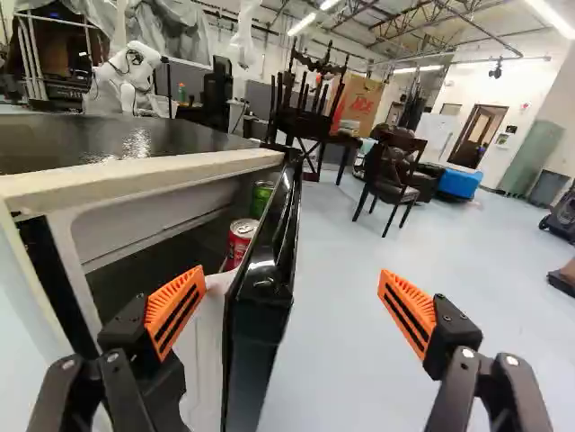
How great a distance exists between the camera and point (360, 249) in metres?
1.80

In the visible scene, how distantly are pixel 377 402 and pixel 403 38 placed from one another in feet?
25.46

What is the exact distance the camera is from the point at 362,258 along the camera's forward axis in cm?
168.1

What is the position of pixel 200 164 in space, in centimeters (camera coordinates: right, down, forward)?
(-13.3, -8.3, 29.8)

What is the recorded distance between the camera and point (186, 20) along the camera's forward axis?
8.760ft

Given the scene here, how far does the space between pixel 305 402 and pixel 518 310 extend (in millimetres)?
1700

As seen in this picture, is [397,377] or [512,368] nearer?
[512,368]

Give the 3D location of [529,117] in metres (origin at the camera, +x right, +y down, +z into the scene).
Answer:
(4.900, -2.243, 4.345)

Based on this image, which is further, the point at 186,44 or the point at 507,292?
the point at 186,44

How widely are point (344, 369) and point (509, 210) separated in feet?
16.66

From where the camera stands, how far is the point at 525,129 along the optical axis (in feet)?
14.52

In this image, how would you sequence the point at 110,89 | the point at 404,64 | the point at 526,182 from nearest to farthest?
the point at 110,89
the point at 526,182
the point at 404,64

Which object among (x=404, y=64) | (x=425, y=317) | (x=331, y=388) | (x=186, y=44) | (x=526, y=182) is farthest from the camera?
(x=404, y=64)

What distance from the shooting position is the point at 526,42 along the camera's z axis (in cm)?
418.6

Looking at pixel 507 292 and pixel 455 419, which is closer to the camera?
pixel 455 419

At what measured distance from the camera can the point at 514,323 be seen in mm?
1355

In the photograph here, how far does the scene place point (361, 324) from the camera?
1.13 metres

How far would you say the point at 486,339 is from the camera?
1194mm

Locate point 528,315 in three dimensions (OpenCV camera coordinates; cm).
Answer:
(162.6, 63.7, 145.4)

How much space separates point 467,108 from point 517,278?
5.33 meters

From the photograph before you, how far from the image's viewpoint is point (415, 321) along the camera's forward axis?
104 mm

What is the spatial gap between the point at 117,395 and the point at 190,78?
341.7cm

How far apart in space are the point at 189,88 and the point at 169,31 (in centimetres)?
98.0
